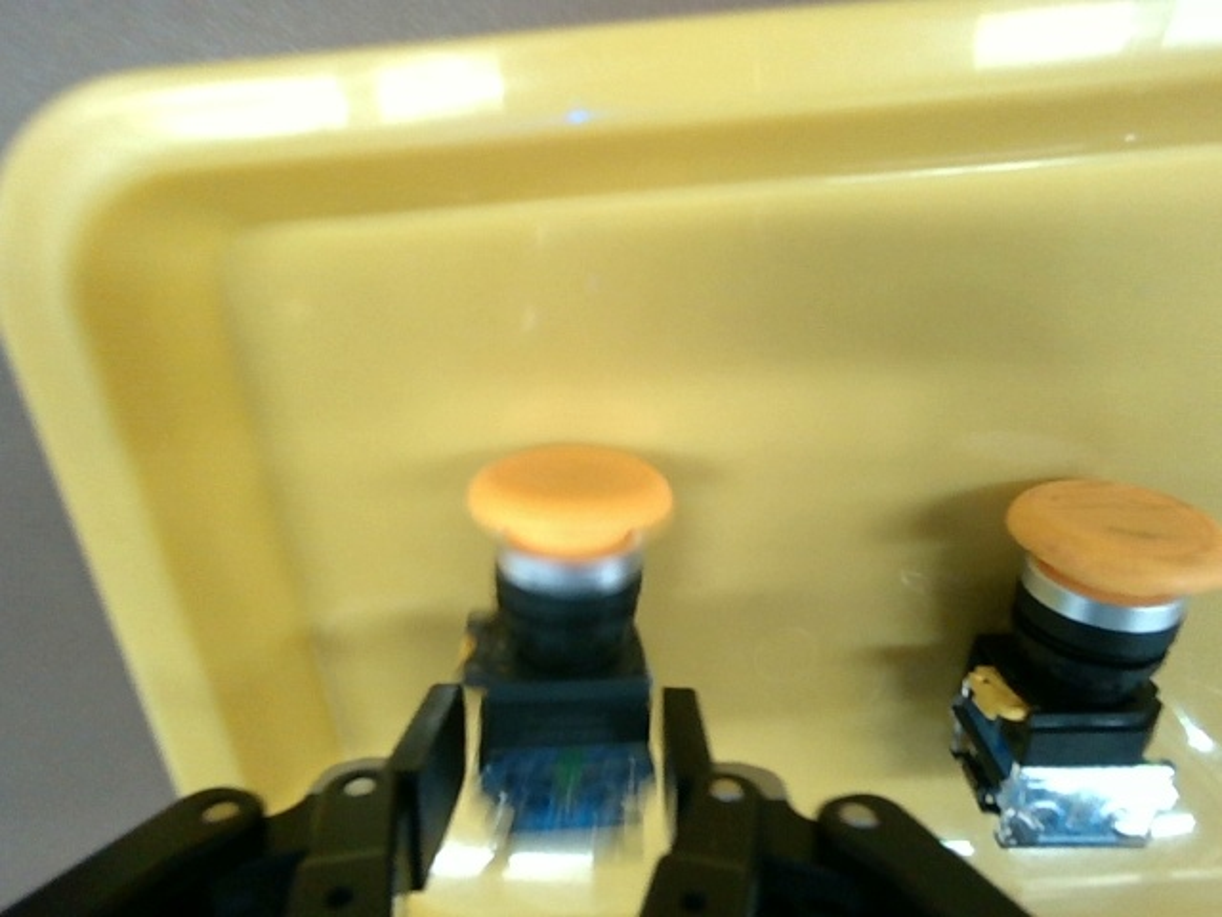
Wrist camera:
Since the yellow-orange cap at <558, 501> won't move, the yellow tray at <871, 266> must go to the left in the image to meet it.
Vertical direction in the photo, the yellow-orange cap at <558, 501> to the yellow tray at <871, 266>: up.
